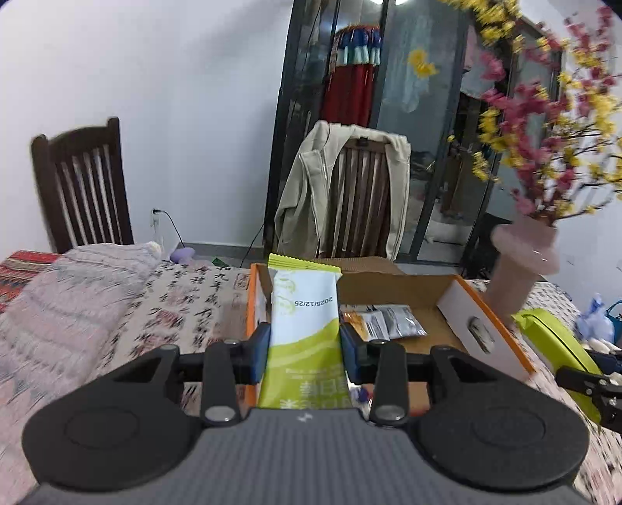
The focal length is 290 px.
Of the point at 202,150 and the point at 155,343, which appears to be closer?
the point at 155,343

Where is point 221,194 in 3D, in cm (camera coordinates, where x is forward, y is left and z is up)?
(159.4, 48.5, 36.5)

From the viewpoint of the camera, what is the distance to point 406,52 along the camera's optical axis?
165.4 centimetres

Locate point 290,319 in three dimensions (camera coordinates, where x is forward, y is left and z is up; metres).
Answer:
(0.142, 0.008, -0.031)

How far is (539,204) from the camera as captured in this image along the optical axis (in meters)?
0.349

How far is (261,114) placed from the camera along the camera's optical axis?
1.447 metres

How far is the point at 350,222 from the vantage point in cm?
117.5

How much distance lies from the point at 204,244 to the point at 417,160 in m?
1.604

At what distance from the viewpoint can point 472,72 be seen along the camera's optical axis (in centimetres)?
187.1

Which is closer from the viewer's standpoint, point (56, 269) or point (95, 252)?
point (56, 269)

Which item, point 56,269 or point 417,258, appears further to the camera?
point 417,258

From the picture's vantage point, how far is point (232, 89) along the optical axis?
133.6 cm

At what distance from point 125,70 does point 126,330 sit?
94.0 cm

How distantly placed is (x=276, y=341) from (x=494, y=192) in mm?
2435

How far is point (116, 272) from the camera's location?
0.379 metres

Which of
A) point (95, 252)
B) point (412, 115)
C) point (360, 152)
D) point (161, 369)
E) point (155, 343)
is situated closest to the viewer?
point (161, 369)

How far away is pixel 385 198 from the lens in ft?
3.833

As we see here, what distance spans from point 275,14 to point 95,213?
1.388 meters

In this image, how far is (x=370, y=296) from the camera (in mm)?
412

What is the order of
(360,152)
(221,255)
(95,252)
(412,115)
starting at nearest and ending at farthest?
1. (95,252)
2. (360,152)
3. (221,255)
4. (412,115)

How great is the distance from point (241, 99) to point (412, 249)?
1571 mm

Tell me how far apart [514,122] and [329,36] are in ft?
5.076

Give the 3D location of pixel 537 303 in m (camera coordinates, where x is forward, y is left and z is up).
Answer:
(0.507, -0.534, -0.105)
